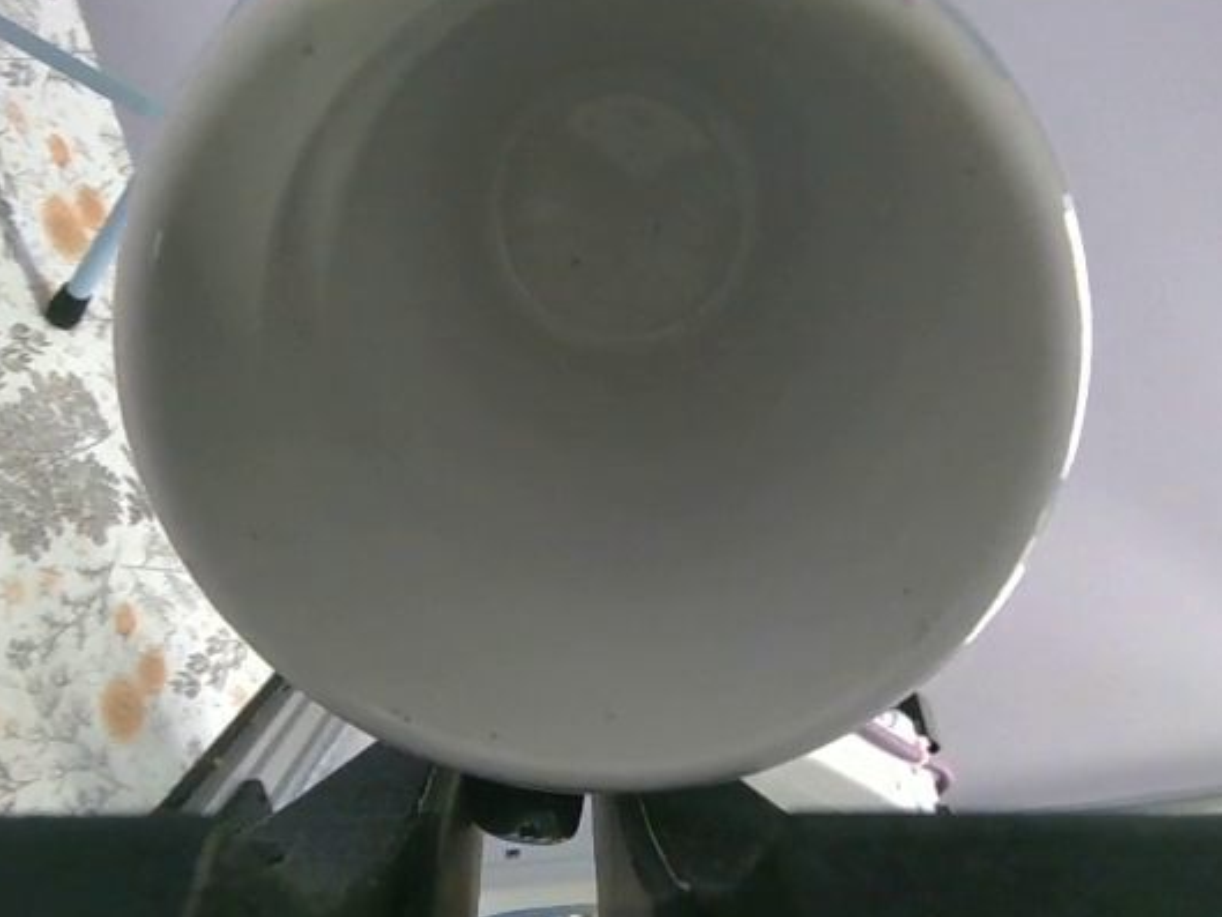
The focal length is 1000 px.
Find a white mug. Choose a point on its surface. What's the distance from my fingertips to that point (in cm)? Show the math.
Where the fingertips would meet: at (542, 658), depth ≈ 14.9 cm
White mug: at (604, 292), depth ≈ 12.2 cm
Forward = object depth - fingertip depth = 12.2 - 14.9 = -2.7 cm
Right of the fingertips ≈ 0.8 cm
Down from the fingertips ≈ -4.8 cm
Total distance = √(forward² + right² + down²) = √((-2.7)² + 0.8² + (-4.8)²) = 5.6 cm
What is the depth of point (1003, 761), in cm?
88.2
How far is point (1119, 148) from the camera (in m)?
0.710
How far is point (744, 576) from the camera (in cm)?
9.7
